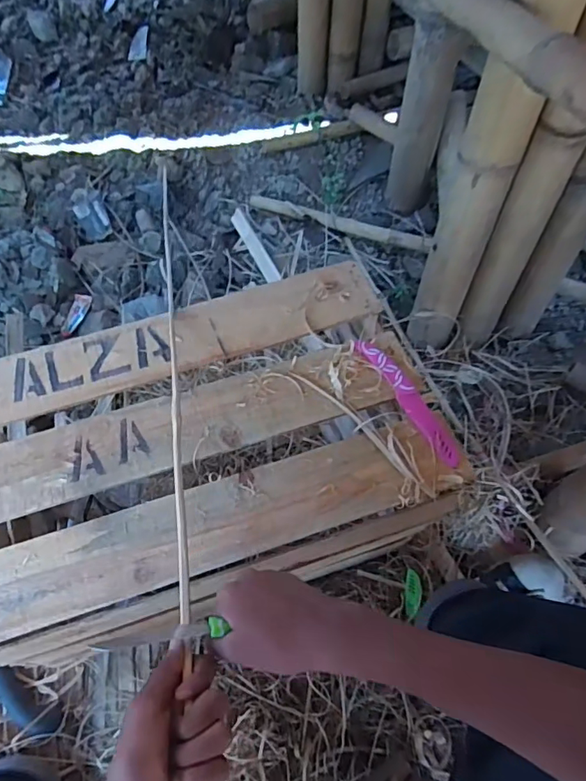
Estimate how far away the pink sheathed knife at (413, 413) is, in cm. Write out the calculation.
Edge pixels: (360, 340), (459, 466)
Physical span across the view ≈ 19.1 cm
Span in pixels = √((459 − 360)² + (466 − 340)²) = 160 px
Focal length ≈ 500 px
Distance from the camera = focal length × physical span / span in pixels = 500 × 19.1 / 160 = 59.7 cm
